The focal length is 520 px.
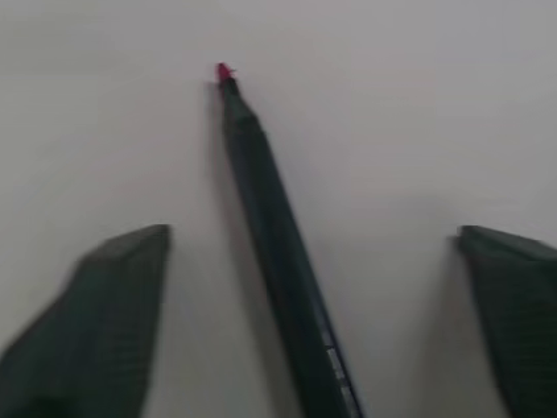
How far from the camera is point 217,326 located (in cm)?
9.5

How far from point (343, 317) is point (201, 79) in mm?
57

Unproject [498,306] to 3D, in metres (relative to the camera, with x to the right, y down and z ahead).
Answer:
(0.034, 0.015, 0.082)

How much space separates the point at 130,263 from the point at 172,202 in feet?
0.092

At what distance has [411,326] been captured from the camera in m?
0.095

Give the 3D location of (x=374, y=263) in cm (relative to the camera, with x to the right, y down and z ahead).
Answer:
(1.8, 1.0, 9.8)

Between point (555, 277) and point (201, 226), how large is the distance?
0.061m

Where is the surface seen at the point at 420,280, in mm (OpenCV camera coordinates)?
(26, 13, 98)

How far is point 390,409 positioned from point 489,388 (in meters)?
0.018

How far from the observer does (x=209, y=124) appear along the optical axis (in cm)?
10.7

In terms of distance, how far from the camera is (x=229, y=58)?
111 mm

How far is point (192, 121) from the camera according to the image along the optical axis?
108mm

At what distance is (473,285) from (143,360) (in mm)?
53

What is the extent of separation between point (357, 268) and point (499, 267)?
25 mm

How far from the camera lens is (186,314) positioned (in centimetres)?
9.6

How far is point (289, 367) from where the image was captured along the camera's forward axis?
0.091 meters

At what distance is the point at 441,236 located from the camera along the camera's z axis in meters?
0.100

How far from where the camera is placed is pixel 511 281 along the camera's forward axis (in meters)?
0.080
